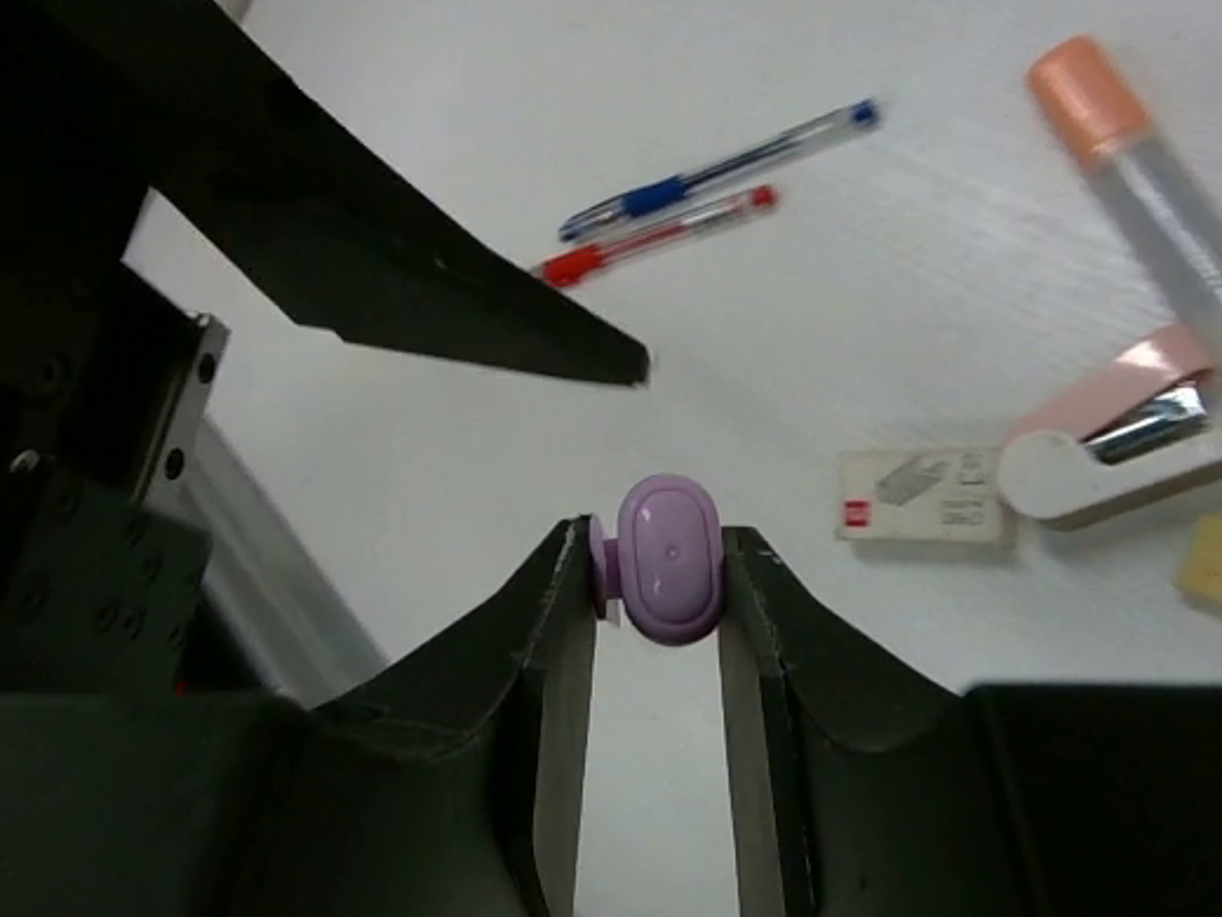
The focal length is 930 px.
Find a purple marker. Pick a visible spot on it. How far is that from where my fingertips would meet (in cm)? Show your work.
Where the fingertips would meet: pixel (657, 544), depth ≈ 14.9 cm
Purple marker: pixel (668, 563), depth ≈ 12.5 cm
Ahead = object depth - fingertip depth = 12.5 - 14.9 = -2.4 cm
Right of the fingertips ≈ 0.2 cm
Down from the fingertips ≈ -0.1 cm
Total distance = √(ahead² + right² + down²) = √((-2.4)² + 0.2² + (-0.1)²) = 2.4 cm
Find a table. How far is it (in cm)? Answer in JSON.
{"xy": [927, 19], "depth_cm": 34.3}
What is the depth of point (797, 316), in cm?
34.6
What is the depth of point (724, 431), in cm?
35.4
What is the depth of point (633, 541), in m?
0.128
